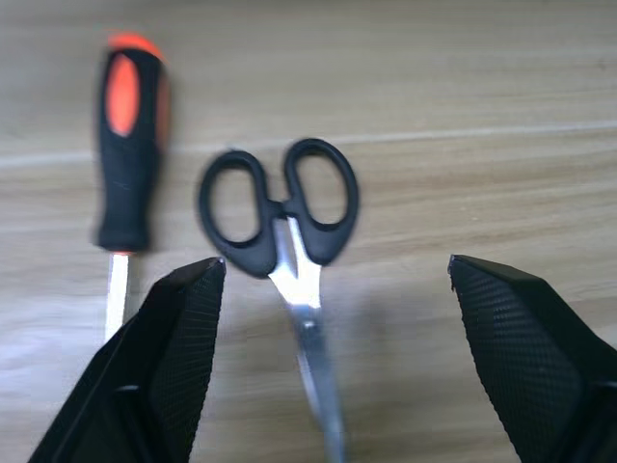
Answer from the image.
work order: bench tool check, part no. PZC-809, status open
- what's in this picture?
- a pair of scissors and a screwdriver are lying on a light wood-grain surface, with two dark gripper fingers at the bottom edge.
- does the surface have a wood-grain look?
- yes, it has a light wood-grain pattern.
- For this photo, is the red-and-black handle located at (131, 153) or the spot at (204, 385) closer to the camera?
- The spot at (204, 385)
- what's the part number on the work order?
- the part number is PZC-809.
